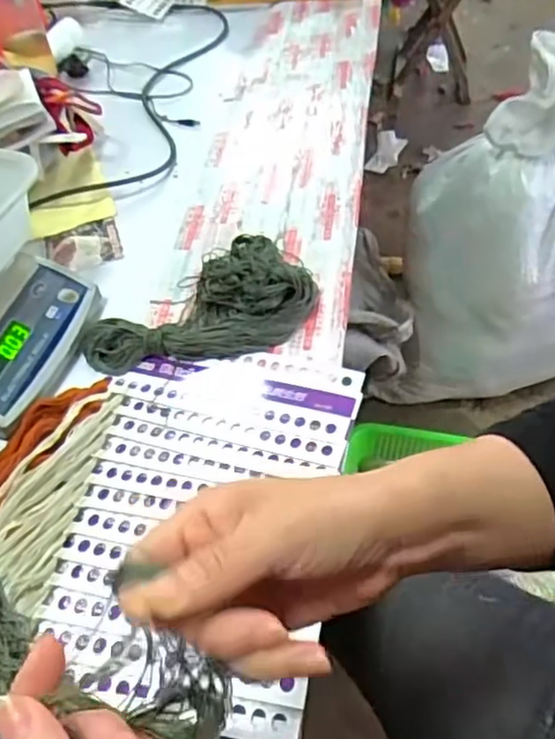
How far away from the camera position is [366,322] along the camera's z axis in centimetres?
118.0

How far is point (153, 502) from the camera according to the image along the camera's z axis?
525mm

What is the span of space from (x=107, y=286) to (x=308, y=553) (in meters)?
0.514

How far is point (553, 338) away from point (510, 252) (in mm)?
209

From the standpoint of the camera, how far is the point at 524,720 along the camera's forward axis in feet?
1.639

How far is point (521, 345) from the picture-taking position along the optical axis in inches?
46.83

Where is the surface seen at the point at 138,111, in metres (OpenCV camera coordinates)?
(-0.202, -0.373, 0.947)

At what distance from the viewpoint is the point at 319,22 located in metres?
1.114

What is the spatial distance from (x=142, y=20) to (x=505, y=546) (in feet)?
3.719

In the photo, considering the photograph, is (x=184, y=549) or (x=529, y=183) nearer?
(x=184, y=549)

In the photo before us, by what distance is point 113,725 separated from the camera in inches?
8.64

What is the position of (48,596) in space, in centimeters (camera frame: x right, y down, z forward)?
(-17.1, 17.0, 47.6)

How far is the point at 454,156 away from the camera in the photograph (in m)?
1.197

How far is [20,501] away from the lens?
0.508 m

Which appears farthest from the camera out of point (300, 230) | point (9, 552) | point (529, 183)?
point (529, 183)

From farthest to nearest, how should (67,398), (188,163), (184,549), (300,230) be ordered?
1. (188,163)
2. (300,230)
3. (67,398)
4. (184,549)

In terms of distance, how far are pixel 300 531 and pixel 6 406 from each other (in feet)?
1.330

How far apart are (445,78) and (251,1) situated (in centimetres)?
141.5

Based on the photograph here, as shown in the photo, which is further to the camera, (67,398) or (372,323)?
(372,323)

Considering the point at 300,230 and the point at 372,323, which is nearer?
the point at 300,230

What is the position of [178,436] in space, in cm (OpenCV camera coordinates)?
(-8.6, 5.8, 55.9)

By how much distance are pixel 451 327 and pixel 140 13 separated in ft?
2.559

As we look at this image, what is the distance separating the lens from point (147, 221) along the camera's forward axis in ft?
2.536
